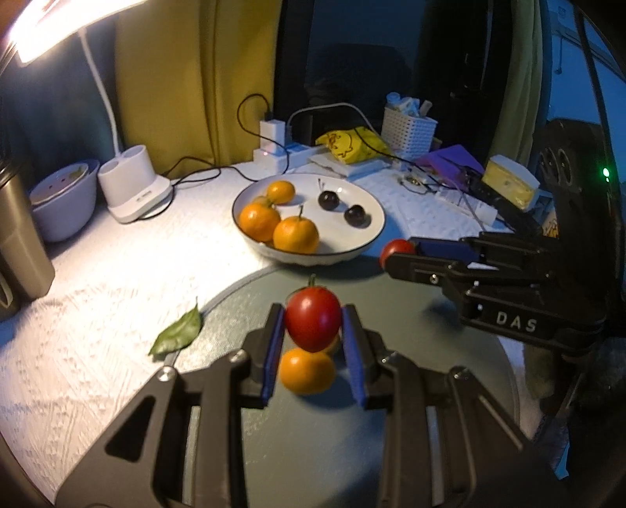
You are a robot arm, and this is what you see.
Would it be false to say the red tomato near [313, 311] is to the left of the green leaf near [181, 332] from the camera's view?
yes
From this camera angle, which side of the red tomato near [313, 311] should you avoid searching to find the green leaf: left or right?
right
